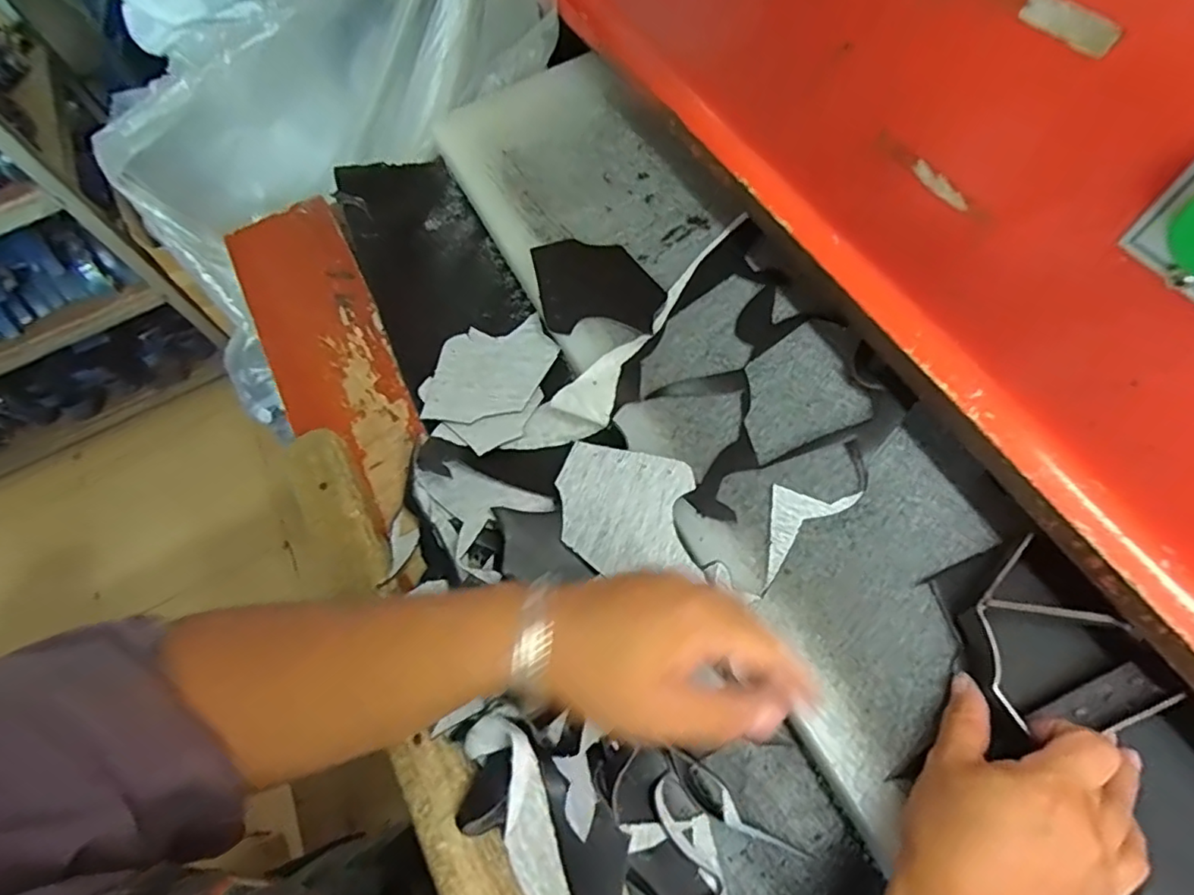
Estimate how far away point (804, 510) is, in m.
0.431
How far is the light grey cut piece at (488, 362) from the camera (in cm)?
54.2
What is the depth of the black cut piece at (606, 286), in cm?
54.2
